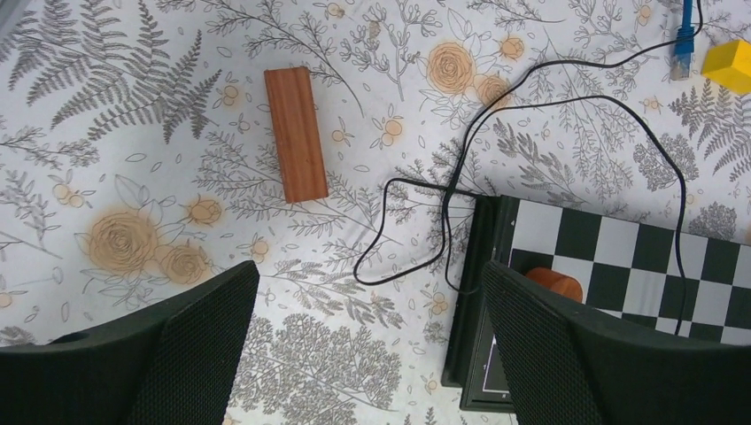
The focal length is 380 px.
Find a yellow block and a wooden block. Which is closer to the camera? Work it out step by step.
Yellow block: pixel (729, 65), depth ≈ 32.3 cm
Wooden block: pixel (295, 135), depth ≈ 25.7 cm
Depths: 25.7 < 32.3
Answer: wooden block
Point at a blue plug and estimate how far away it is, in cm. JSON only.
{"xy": [682, 41], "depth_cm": 32.5}
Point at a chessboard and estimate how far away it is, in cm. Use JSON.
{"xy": [610, 256], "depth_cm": 29.1}
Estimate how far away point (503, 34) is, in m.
0.300
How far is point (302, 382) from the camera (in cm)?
28.4
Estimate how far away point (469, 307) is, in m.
0.293
